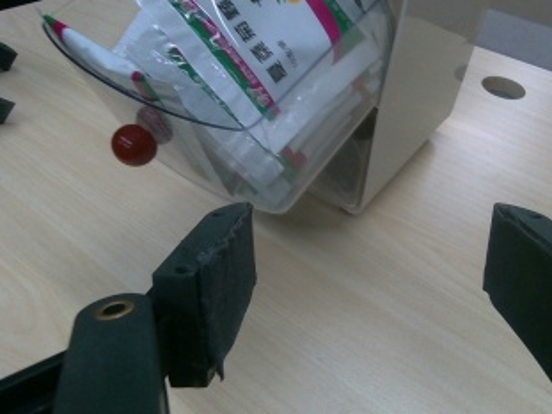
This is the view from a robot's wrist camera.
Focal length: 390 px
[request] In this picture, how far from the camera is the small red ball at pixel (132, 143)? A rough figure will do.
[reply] It's 0.15 metres away.
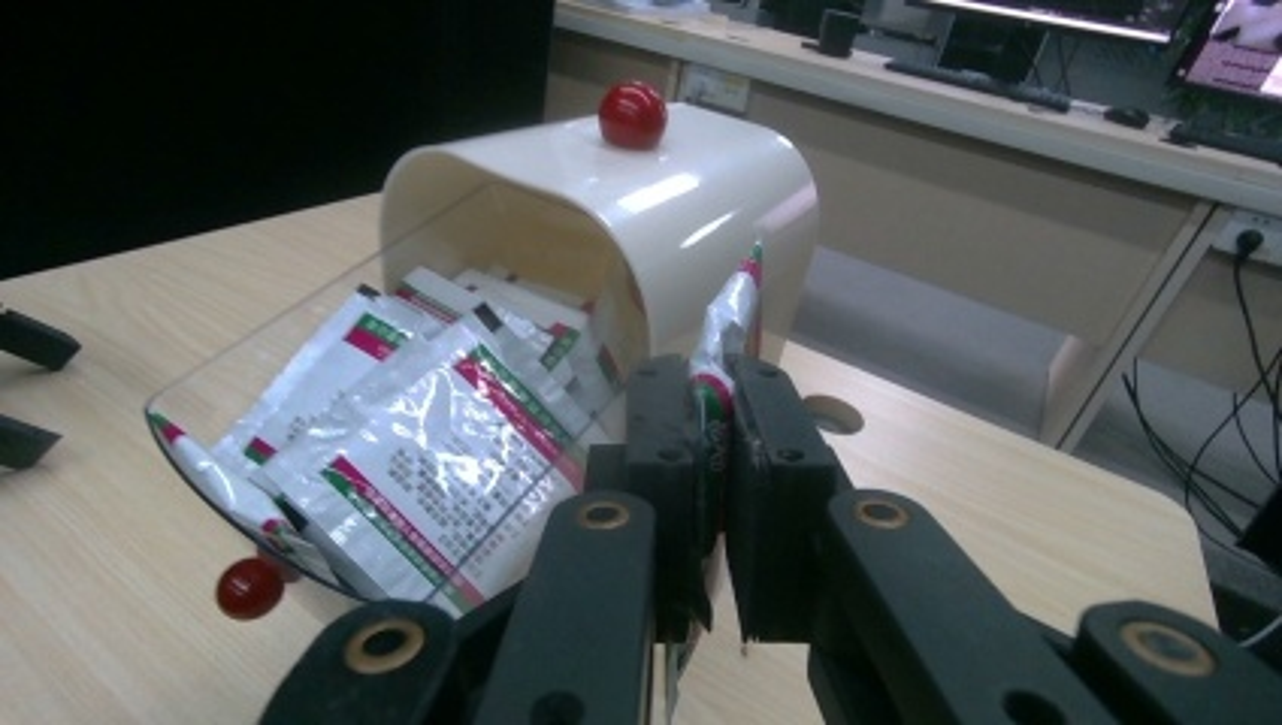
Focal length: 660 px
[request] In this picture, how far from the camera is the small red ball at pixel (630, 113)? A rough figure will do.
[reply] It's 0.24 metres away.
